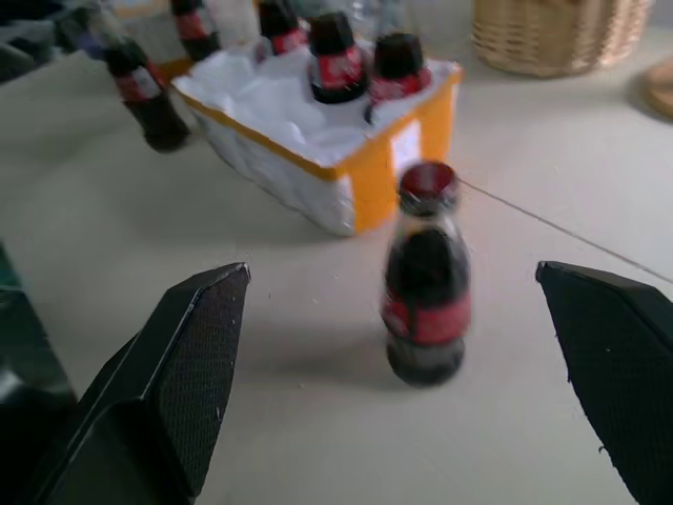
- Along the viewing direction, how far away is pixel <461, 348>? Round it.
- roughly 0.27 metres
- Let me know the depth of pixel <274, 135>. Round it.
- roughly 0.33 metres
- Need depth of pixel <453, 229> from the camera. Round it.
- roughly 0.21 metres
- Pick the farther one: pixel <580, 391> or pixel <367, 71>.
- pixel <367, 71>
